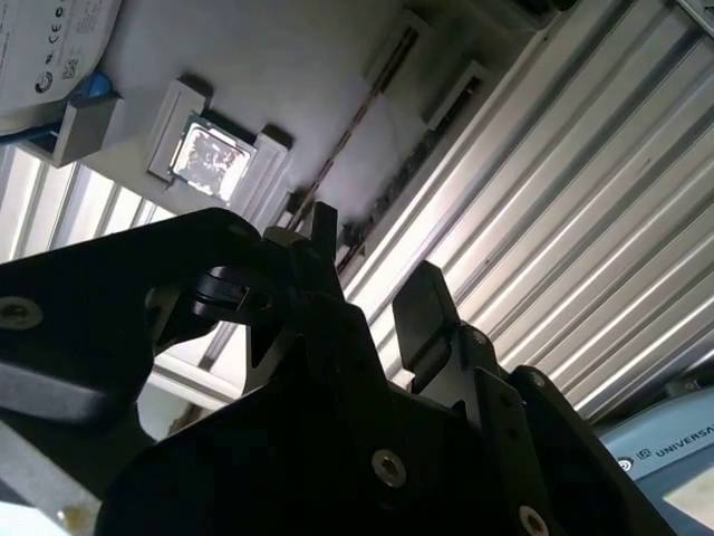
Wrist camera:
For this image, is the point at 316,296 less than 2 in away from the camera?

No

For this image, is the point at 333,290 less than 2 in away from the camera?

No

For this image, is the point at 502,173 less than 5 in away from the camera?

No

For this image, is the ram at 350,139 less than 6.4 in away from the camera?

No

For this image, is the point at 608,456 less than 5 in away from the camera?

Yes

For this image, is the point at 299,218 less than 4 in away from the camera?

No

Is it more than 4.7 in from the camera to the point at 505,230?

Yes

Find the depth of the point at 502,440. Answer in inches. Round it. Leave out the unit.

3

